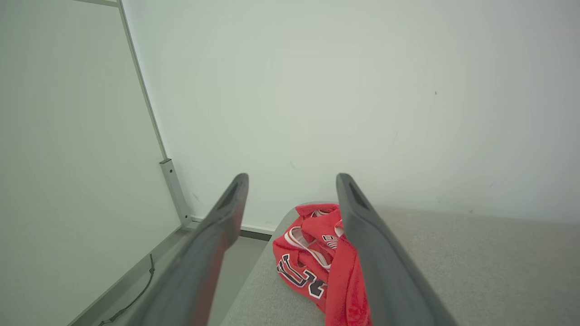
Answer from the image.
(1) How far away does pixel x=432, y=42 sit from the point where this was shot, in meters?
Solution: 0.474 meters.
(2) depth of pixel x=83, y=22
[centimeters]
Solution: 56.5 centimeters.
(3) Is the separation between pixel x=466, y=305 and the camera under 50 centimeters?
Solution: Yes.
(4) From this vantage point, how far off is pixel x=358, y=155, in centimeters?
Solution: 62.9 centimeters.
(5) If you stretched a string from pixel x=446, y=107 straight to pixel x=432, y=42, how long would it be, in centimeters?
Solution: 15.1 centimeters.
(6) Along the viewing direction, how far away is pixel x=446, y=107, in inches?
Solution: 20.2 inches.
